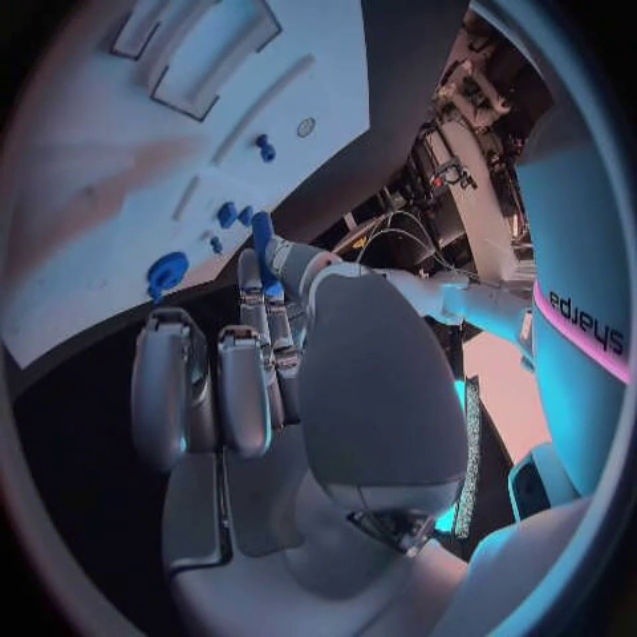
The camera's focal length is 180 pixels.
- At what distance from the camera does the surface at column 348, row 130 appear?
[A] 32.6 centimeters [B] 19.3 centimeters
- B
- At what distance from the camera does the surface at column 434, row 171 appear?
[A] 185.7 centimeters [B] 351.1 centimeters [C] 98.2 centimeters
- C
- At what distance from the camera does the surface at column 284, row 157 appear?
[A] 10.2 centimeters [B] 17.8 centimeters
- B
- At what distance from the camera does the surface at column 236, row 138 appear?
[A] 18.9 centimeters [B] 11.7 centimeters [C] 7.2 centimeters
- B
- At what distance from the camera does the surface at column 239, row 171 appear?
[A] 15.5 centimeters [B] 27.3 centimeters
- A
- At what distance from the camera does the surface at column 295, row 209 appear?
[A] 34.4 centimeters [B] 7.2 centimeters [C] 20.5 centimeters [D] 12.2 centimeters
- A
